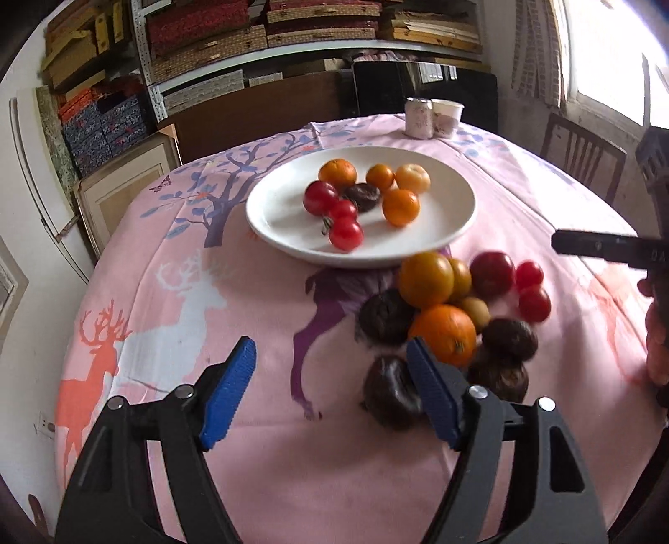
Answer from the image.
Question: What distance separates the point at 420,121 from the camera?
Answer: ~45.0 cm

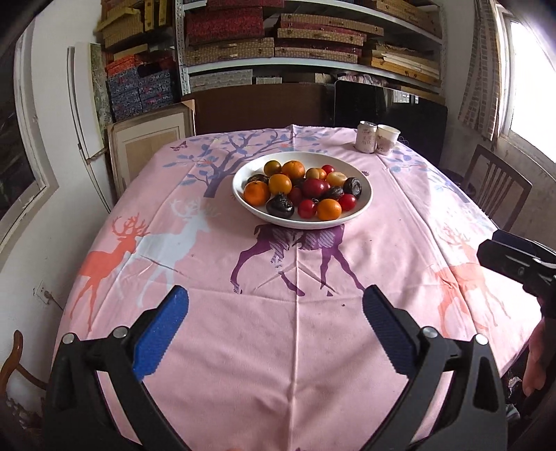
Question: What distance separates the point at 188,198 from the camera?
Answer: ~39.9 cm

